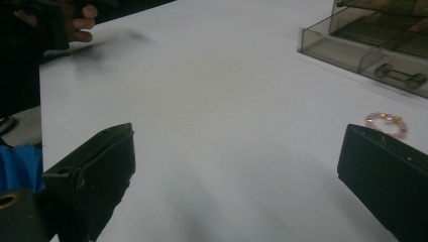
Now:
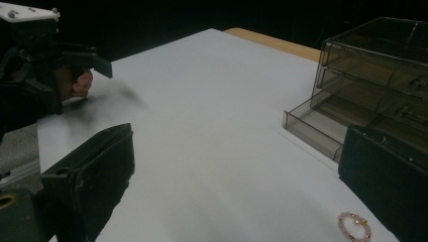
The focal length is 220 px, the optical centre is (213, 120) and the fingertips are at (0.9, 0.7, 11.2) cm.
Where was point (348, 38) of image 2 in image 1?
out of view
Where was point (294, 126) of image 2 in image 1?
[310, 49]
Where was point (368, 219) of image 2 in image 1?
[403, 117]
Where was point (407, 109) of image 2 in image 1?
out of view
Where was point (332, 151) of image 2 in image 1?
[355, 66]
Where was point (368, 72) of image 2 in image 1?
out of view
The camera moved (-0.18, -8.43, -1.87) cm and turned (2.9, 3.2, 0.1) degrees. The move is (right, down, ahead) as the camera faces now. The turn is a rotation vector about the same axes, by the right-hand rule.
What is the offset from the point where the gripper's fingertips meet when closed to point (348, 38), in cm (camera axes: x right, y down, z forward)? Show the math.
In image 1: out of view, so can't triangulate
Estimated depth ≈ 28.6 cm
Right of the camera ≈ 17.7 cm
Down from the camera ≈ -10.8 cm
From the fingertips = (right, down, depth) - fingertips = (17.7, -10.8, 28.6) - (0.9, 0.7, 11.2) = (16.8, -11.5, 17.4) cm
Between the fingers? no
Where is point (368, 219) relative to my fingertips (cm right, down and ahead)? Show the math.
In image 1: (403, 117)
Lens distortion: small
With the camera's turn undone = (403, 117) rotated by (-2.9, -3.2, -0.1) degrees = (383, 128)
Disparity in y = 128 - 219 = -91 px
Pixels from centre = 128 - 120 = 8 px
Depth = (focal length × move down - pixels from centre × move ahead) / disparity = (220 × (-8.43) - 8 × (-1.87)) / (-91) = (-1854.6 - (-14.96)) / (-91) = -1839.64 / (-91) = 20.2 cm
Right of the camera ≈ 14.4 cm
Down from the camera ≈ 9.2 cm
From the fingertips = (right, down, depth) - fingertips = (14.4, 9.2, 20.2) - (0.9, 0.7, 11.2) = (13.5, 8.5, 9.0) cm
Between the fingers? no
